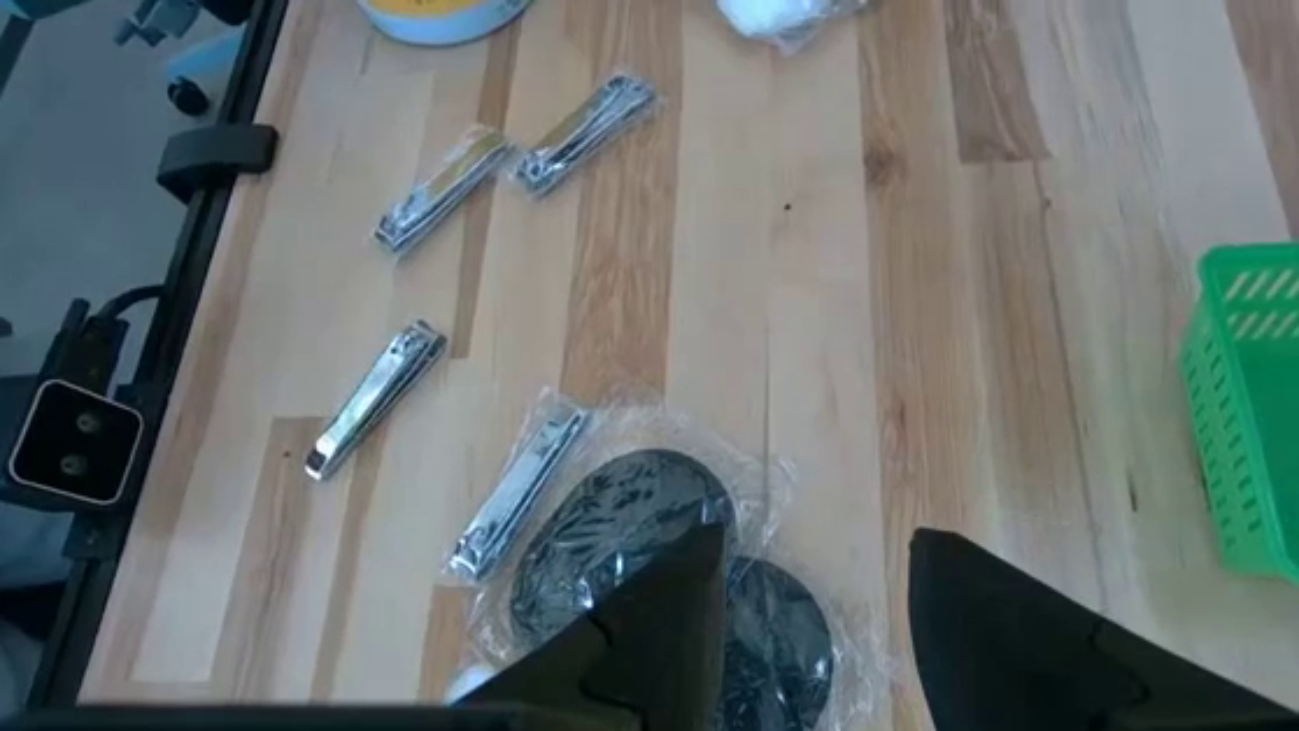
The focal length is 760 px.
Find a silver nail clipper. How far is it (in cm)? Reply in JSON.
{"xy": [415, 345], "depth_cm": 32.7}
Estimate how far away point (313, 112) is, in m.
0.399
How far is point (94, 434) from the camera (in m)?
0.308
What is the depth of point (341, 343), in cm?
34.5
